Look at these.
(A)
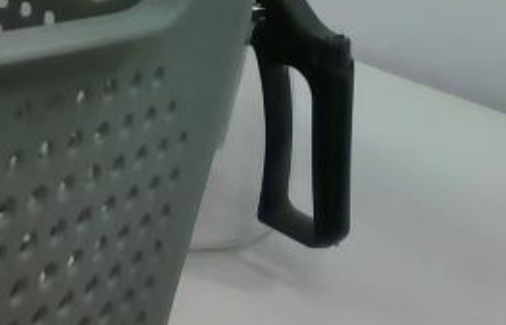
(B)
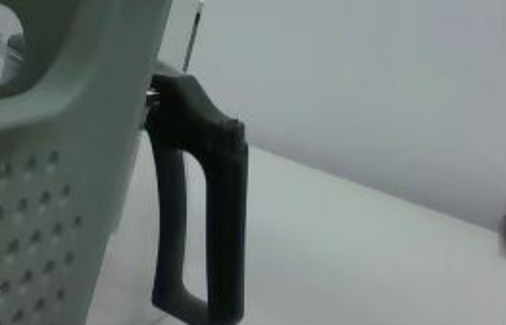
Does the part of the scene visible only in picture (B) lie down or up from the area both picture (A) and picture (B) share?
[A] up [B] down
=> [A] up
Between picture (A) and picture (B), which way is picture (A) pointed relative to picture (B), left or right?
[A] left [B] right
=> [A] left
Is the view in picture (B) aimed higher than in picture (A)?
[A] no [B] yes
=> [B] yes
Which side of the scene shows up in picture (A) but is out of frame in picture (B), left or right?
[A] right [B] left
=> [B] left
